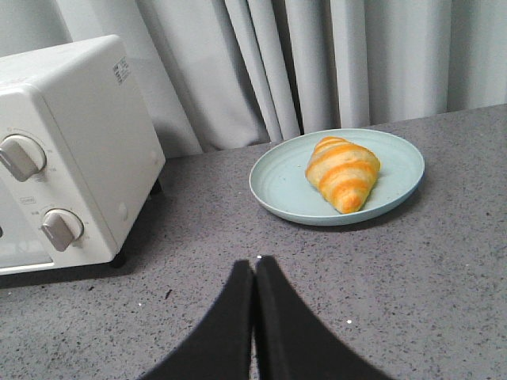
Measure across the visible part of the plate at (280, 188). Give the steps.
Actual size ≈ 19.3 cm
Opposite edges: (250, 182), (423, 171)
Apparent size = √((423 − 250)² + (182 − 171)²) = 173 px
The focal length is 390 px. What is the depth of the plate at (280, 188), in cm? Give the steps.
Depth = focal length × actual size / apparent size = 390 × 19.3 / 173 = 43.5 cm
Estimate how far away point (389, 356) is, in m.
0.274
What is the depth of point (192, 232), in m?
0.446
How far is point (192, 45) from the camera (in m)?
0.570
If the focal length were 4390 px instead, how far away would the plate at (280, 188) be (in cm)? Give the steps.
Depth = focal length × actual size / apparent size = 4390 × 19.3 / 173 = 489.8 cm
